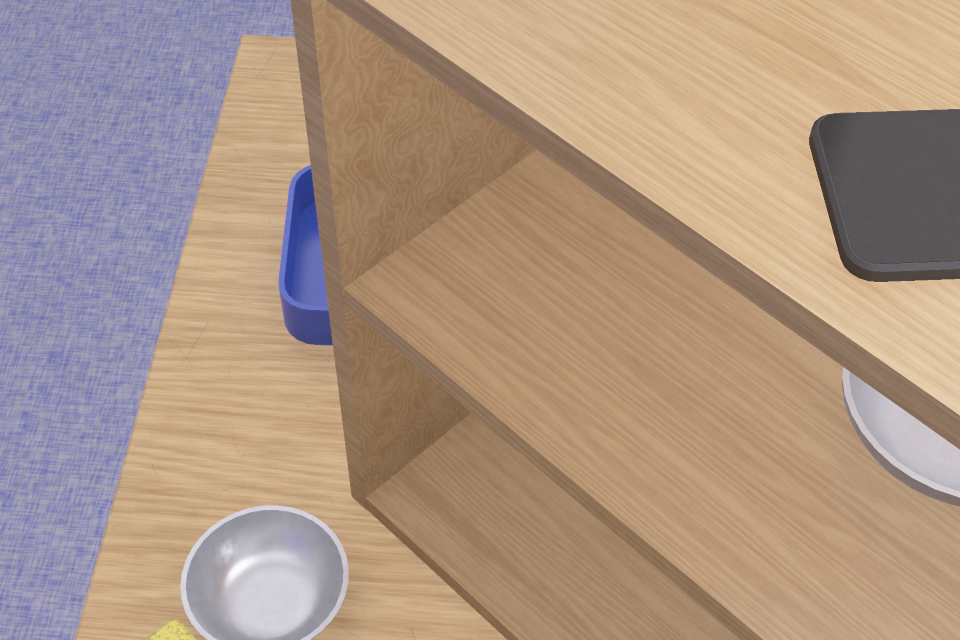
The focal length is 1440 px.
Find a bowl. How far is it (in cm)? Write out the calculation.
Position in the image: (265, 576)
Opposite edges: (182, 572), (348, 572)
Size in pixels = 348 - 182 = 166 px
Real size: about 9.4 cm
Depth = focal length * real size / size in pixels = 1440 * 9.4 / 166 = 81.5 cm
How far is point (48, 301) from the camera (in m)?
1.800
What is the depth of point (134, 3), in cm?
215.4
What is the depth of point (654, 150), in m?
0.492
